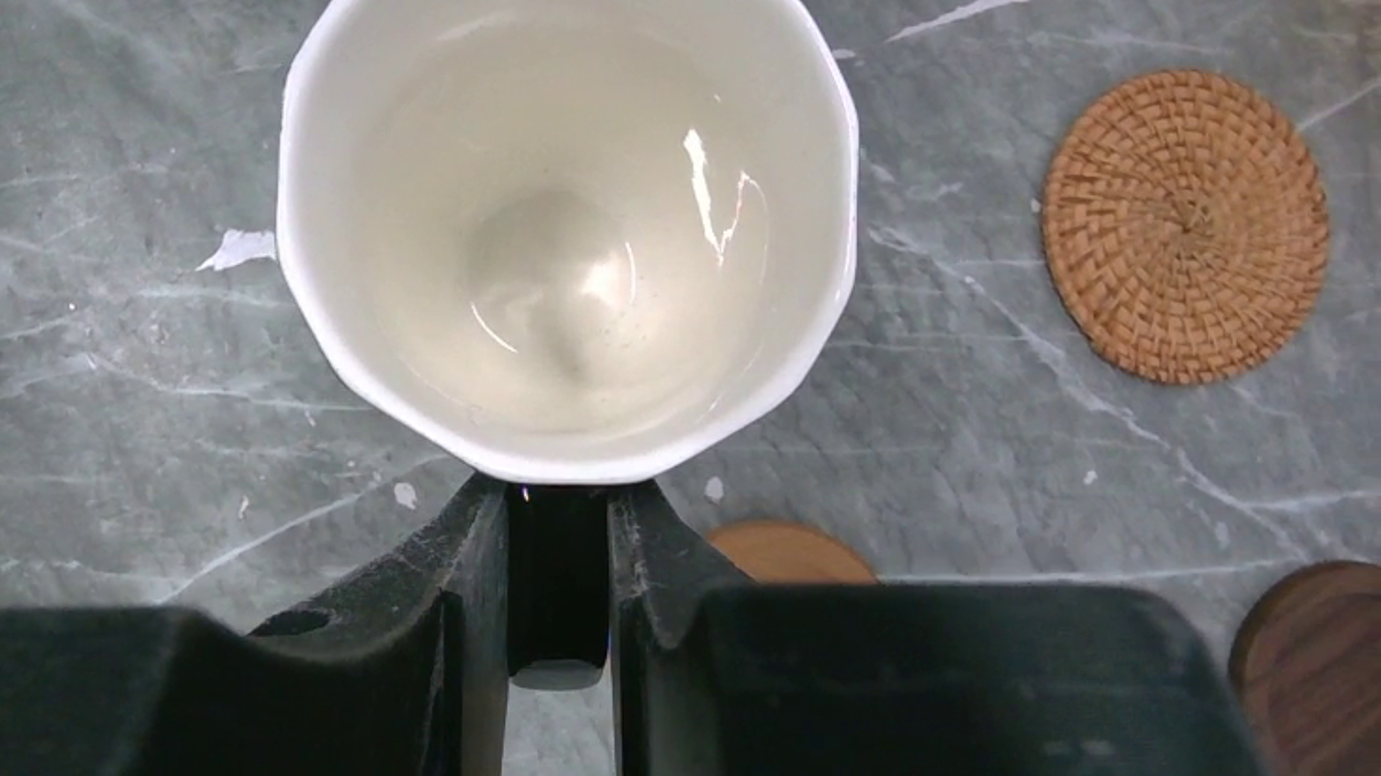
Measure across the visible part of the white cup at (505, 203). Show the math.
Real size ≈ 8.0 cm
Opposite edges: (279, 203), (853, 203)
Apparent size = 853 − 279 = 574 px
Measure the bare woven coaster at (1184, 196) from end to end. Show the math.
Real size ≈ 10.6 cm
Opposite edges: (1185, 72), (1185, 382)
Apparent size = 382 − 72 = 310 px
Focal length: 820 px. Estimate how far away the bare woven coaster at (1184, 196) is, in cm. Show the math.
Depth = focal length × real size / apparent size = 820 × 10.6 / 310 = 28.0 cm
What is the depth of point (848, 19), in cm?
26.5
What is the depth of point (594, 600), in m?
0.12
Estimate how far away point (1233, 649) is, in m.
0.28
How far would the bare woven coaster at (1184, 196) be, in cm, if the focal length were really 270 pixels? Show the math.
Depth = focal length × real size / apparent size = 270 × 10.6 / 310 = 9.2 cm
